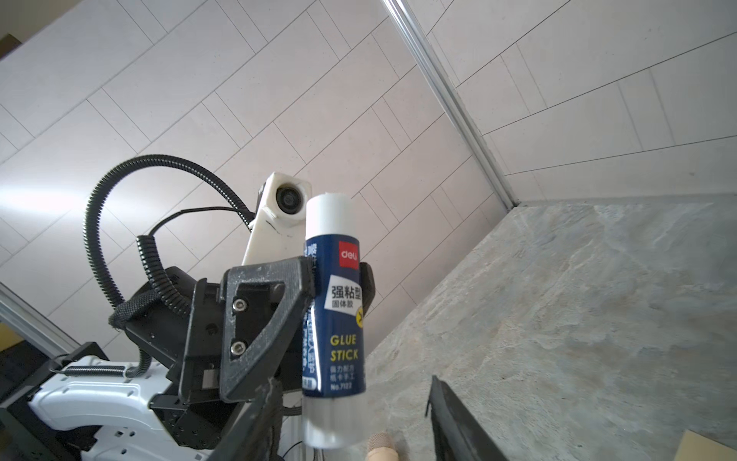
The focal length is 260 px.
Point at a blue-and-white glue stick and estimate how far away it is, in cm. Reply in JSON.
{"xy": [334, 377], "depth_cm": 9.2}
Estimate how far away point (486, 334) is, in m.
0.46
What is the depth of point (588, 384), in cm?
30.8
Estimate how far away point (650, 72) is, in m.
0.37
